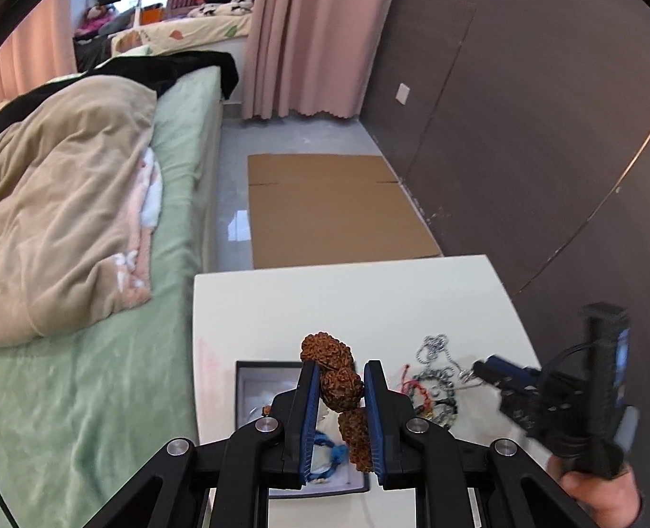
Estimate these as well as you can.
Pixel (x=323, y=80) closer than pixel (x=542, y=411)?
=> No
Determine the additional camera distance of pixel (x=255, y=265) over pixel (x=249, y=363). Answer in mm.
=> 685
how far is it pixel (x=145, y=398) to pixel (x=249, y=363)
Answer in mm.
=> 137
